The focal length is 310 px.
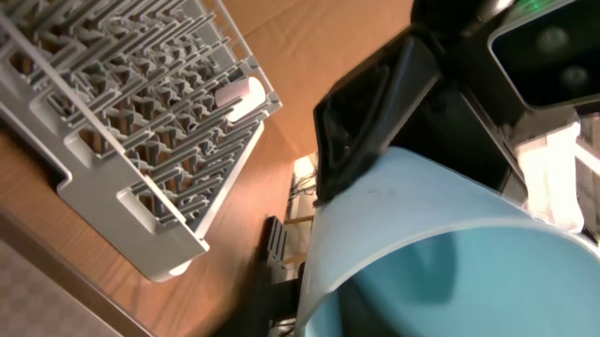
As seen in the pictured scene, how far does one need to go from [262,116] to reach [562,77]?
1.923 ft

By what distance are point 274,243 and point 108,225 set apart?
35.3 cm

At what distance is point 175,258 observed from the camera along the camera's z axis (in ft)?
1.17

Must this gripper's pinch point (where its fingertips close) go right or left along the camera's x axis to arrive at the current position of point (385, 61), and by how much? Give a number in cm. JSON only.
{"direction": "right", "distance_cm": 3.7}

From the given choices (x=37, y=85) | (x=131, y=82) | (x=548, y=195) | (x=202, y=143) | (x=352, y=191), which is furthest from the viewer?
(x=202, y=143)

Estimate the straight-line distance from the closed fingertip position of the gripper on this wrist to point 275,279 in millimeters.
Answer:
500

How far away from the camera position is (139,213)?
331 mm

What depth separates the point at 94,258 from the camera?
33.0 centimetres

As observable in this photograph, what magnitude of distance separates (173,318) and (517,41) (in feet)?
1.45

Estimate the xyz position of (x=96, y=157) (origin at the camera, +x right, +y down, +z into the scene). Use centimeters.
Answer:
(-20.5, -1.1, 30.0)

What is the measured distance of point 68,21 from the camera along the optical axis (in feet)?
1.28

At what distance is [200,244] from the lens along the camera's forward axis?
0.34m

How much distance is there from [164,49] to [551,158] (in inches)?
23.29

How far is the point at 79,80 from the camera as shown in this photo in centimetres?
37.4

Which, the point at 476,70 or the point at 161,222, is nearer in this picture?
the point at 476,70

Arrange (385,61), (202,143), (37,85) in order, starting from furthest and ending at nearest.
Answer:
(202,143)
(37,85)
(385,61)

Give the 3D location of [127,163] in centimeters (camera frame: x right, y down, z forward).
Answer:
(-17.1, -0.6, 29.7)

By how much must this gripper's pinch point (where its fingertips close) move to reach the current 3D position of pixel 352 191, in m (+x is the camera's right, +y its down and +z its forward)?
(0.018, -0.026, 0.008)

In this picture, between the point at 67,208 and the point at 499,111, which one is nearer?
the point at 499,111

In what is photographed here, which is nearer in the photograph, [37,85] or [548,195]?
[37,85]

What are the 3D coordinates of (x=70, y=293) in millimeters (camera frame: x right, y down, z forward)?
(-228, 123, 297)

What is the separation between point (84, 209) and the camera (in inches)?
12.87

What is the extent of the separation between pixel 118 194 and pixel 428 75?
315mm

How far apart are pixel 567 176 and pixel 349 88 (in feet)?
0.97

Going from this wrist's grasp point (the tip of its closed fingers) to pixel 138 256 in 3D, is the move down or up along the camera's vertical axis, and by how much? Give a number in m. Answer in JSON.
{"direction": "down", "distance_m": 0.069}

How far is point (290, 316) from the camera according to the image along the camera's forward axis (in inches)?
19.88

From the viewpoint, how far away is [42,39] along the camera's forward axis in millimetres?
362
